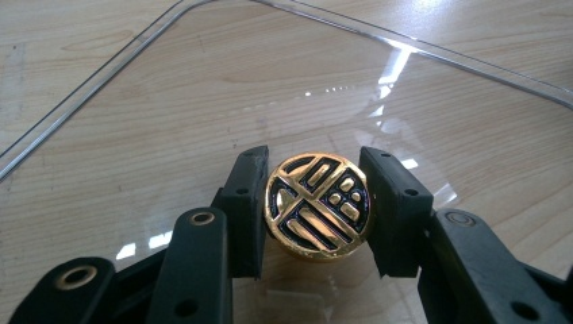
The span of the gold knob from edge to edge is 30 mm.
